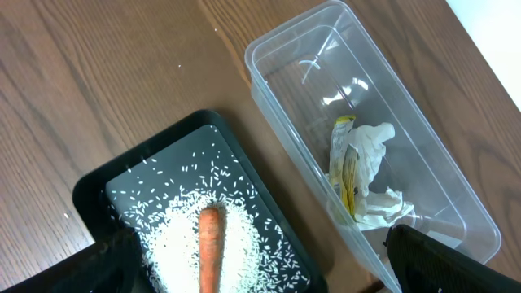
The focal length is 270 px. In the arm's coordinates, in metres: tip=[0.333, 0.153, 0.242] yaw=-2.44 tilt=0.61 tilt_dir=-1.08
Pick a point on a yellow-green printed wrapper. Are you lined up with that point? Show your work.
Yellow-green printed wrapper: pixel (346, 176)
Going straight down, the gripper lands at: (232, 200)
Offset right in the picture ≈ 0.124 m
Offset up in the picture ≈ 0.031 m
Picture right, in the arm's axes = (cos(yaw), sin(yaw)) = (cos(-2.44), sin(-2.44)) = (-0.764, -0.645)
Picture up, in the arm's axes = (-sin(yaw), cos(yaw)) = (0.645, -0.764)
Move = offset right × picture right + offset up × picture up = 0.124 × (-0.764, -0.645) + 0.031 × (0.645, -0.764) = (-0.075, -0.104) m
New position = tip + move = (0.333, 0.153) + (-0.075, -0.104) = (0.258, 0.049) m
Length of the move = √((-0.075)² + (-0.104)²) = 0.128 m
Lined up (within 0.02 m)? 0.128 ≥ 0.02, so no
